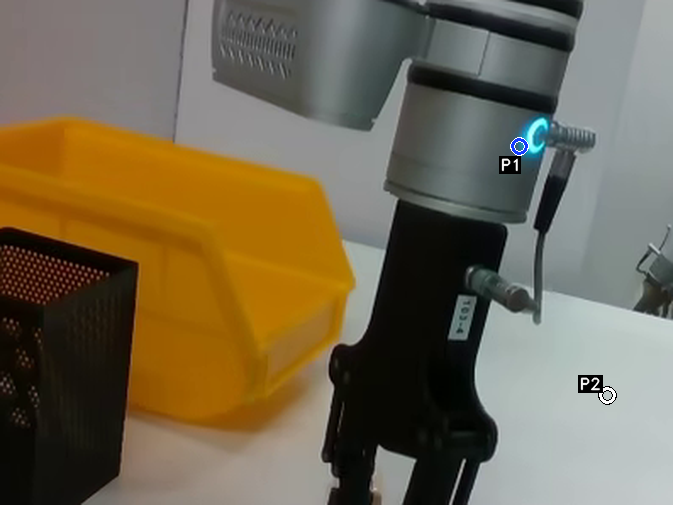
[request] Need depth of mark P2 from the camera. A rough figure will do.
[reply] 683 mm
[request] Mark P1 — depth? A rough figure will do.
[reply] 346 mm
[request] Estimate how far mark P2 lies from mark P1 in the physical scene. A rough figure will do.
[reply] 381 mm
